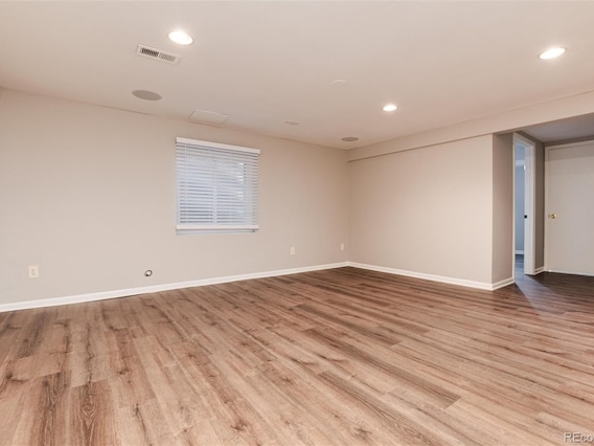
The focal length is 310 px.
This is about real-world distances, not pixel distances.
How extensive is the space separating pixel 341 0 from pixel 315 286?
11.3 ft

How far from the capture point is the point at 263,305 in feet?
11.7

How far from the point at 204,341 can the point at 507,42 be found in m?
3.33

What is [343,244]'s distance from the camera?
6309mm

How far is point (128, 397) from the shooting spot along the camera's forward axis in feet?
5.67

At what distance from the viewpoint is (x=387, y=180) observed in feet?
18.4

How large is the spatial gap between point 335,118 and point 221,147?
171cm

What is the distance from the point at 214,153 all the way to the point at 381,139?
2.82 m

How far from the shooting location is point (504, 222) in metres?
4.53

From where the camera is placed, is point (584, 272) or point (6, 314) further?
point (584, 272)

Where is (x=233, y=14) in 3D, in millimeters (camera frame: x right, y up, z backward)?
(-421, 1388, -2090)

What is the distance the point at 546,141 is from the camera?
18.3 feet

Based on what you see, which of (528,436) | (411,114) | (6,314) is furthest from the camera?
(411,114)

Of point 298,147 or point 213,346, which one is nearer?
point 213,346

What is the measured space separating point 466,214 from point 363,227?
1.94m

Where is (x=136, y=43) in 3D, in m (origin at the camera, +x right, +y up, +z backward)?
(-1.25, 1.39, -2.44)

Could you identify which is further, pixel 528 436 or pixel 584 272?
pixel 584 272

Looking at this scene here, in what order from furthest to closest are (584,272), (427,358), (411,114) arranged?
(584,272) > (411,114) > (427,358)

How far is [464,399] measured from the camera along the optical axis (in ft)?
5.64

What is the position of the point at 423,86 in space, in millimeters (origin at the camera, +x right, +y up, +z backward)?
(1295, 1402, -3229)

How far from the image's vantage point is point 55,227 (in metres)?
3.55

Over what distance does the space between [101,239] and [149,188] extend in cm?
83

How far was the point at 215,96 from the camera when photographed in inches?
138
